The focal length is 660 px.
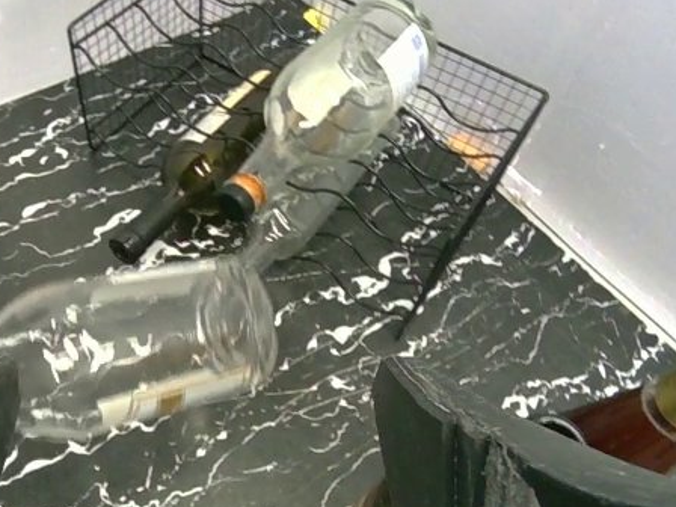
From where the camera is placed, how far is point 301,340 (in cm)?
58.1

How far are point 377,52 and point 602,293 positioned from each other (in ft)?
1.091

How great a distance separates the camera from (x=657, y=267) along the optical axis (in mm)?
669

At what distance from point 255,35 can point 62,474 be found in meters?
0.563

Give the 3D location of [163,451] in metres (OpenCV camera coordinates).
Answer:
(-0.138, 0.157, 0.496)

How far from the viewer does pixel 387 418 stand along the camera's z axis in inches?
5.55

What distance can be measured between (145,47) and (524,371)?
1.794ft

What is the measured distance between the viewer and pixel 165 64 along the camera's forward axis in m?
0.750

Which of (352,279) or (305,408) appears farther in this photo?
(352,279)

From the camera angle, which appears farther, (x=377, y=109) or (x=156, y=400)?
(x=377, y=109)

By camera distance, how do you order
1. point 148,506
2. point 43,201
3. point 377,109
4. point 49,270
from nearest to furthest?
point 148,506, point 377,109, point 49,270, point 43,201

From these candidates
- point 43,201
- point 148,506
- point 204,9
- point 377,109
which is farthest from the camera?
point 204,9

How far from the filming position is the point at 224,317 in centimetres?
38.3

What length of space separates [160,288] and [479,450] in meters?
0.304

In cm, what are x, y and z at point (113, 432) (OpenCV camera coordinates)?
(-17.9, 14.3, 49.6)

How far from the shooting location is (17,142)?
2.108ft

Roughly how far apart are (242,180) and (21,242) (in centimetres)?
26.4

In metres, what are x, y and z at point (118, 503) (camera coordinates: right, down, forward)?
(-0.166, 0.189, 0.466)

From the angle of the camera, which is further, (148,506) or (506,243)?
(506,243)

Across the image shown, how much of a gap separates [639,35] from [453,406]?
573 mm

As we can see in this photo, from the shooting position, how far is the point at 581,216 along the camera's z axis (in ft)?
2.312

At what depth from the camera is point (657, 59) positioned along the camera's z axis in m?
0.593

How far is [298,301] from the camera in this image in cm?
60.3
